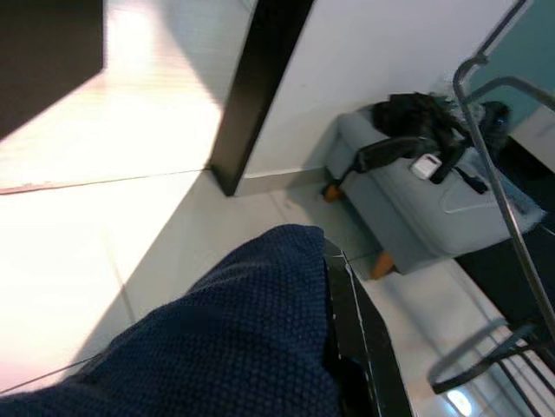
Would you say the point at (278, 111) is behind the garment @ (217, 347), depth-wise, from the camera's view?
yes
